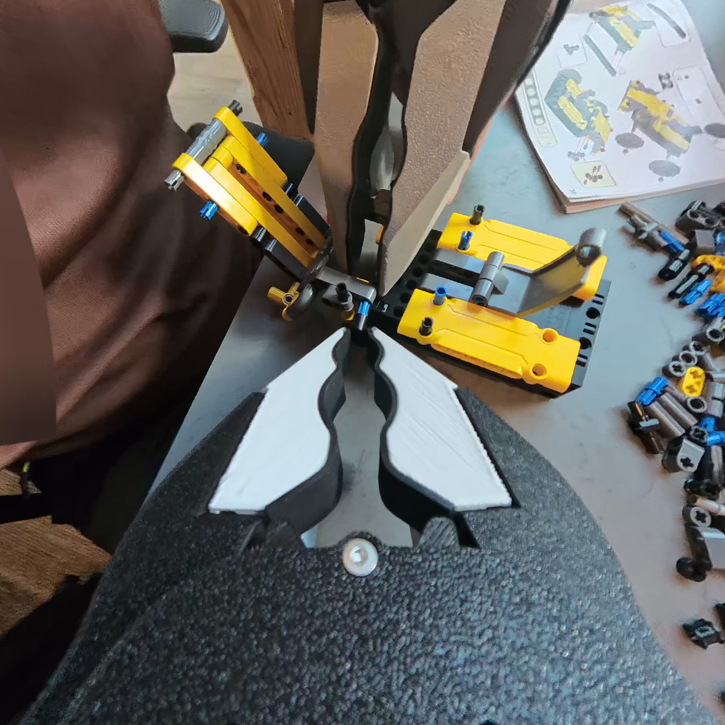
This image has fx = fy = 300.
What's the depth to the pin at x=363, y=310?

It's 14 cm away.

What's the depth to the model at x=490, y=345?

It's 13 cm away.

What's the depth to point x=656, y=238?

It's 17 cm away.

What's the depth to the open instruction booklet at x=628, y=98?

It's 20 cm away.

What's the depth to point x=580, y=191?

It's 18 cm away.

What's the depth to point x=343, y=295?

It's 14 cm away.

